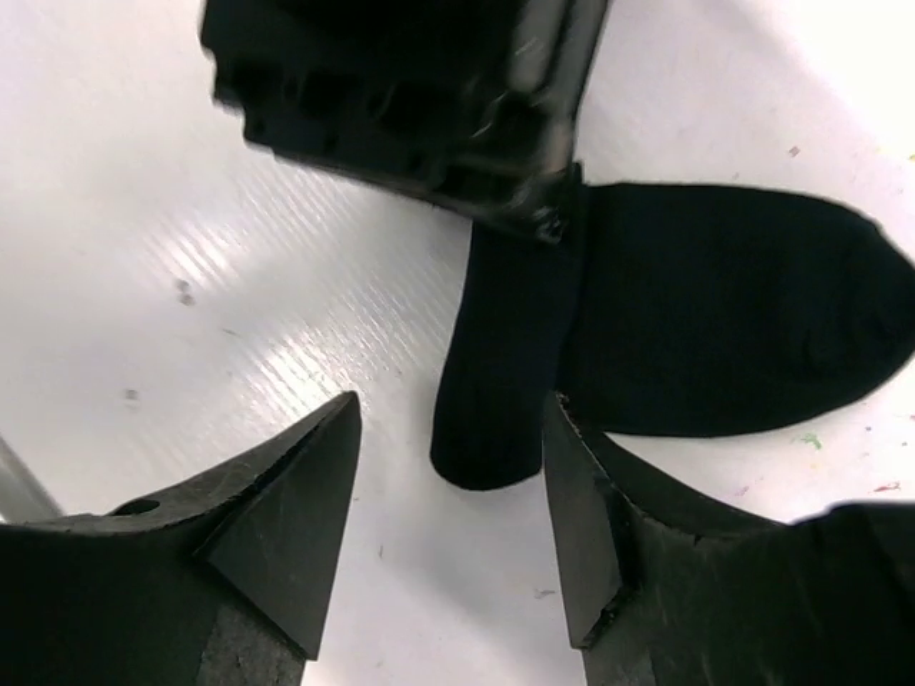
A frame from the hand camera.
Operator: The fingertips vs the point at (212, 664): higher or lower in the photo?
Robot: higher
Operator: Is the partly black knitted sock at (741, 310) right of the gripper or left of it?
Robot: right
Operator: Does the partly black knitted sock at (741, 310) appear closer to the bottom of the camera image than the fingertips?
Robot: no
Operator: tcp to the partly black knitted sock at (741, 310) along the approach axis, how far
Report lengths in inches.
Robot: 2.0
